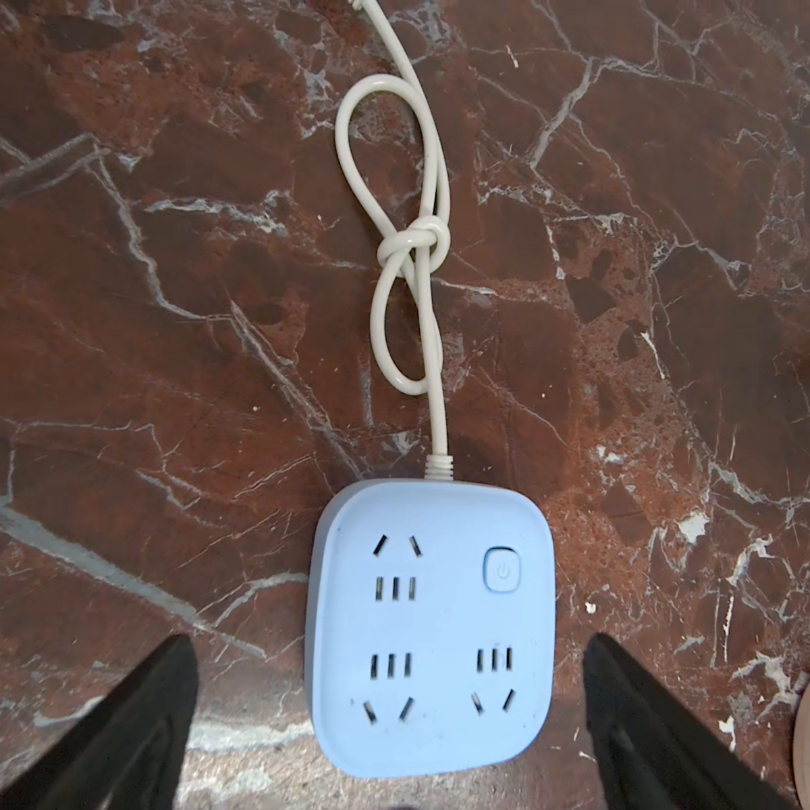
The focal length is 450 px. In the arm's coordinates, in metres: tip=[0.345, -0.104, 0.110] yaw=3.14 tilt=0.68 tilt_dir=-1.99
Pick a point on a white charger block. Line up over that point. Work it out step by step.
White charger block: at (430, 595)
Where the gripper would land: (328, 585)
Offset right in the picture ~ 0.038 m
Offset up in the picture ~ -0.006 m
Picture right, in the arm's axes = (cos(yaw), sin(yaw)) = (cos(3.14), sin(3.14)) = (-1.000, 0.002)
Picture up, in the arm's axes = (-sin(yaw), cos(yaw)) = (-0.002, -1.000)
Move = offset right * picture right + offset up * picture up = 0.038 * (-1.000, 0.002) + (-0.006) * (-0.002, -1.000) = (-0.038, 0.006) m
Goal = tip + move = (0.345, -0.104) + (-0.038, 0.006) = (0.307, -0.098) m
Distance to move = sqrt((-0.038)**2 + 0.006**2) = 0.038 m
Lined up already (within 0.02 m)? 0.038 >= 0.02, so no
